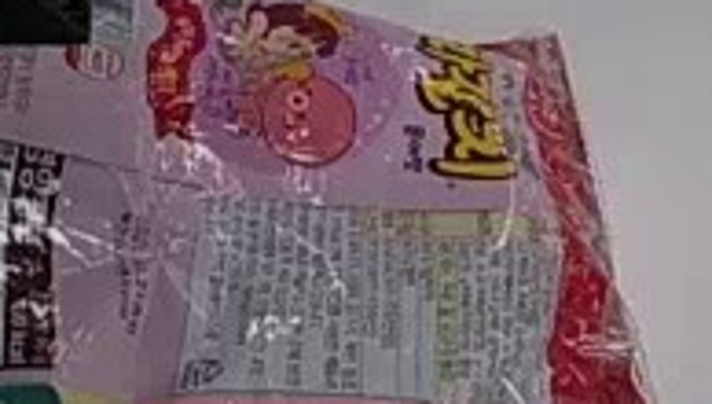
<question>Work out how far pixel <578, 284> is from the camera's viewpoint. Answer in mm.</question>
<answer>217 mm.</answer>
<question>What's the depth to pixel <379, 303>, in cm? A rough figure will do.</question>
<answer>20 cm.</answer>
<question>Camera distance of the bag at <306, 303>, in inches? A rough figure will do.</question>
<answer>8 in.</answer>
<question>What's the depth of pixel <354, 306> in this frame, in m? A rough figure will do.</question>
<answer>0.20 m.</answer>
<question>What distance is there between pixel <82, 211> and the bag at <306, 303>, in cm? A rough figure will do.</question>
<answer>6 cm.</answer>
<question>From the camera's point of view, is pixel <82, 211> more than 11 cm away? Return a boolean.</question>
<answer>True</answer>
